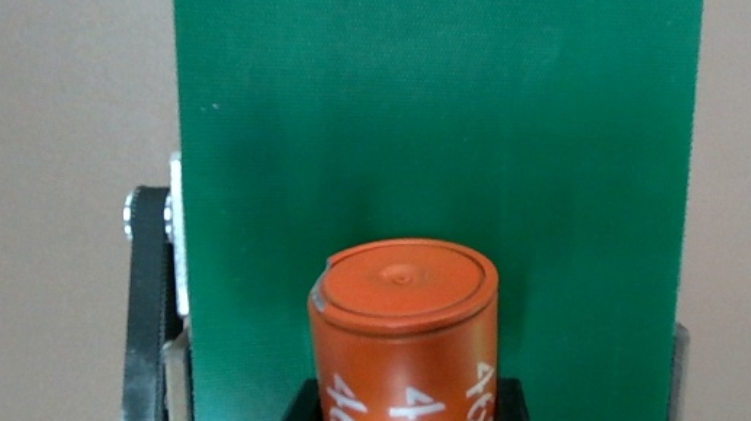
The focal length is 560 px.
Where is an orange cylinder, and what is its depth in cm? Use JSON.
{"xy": [403, 309], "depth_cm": 12.1}
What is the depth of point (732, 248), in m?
0.26
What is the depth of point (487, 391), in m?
0.13
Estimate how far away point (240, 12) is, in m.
0.15
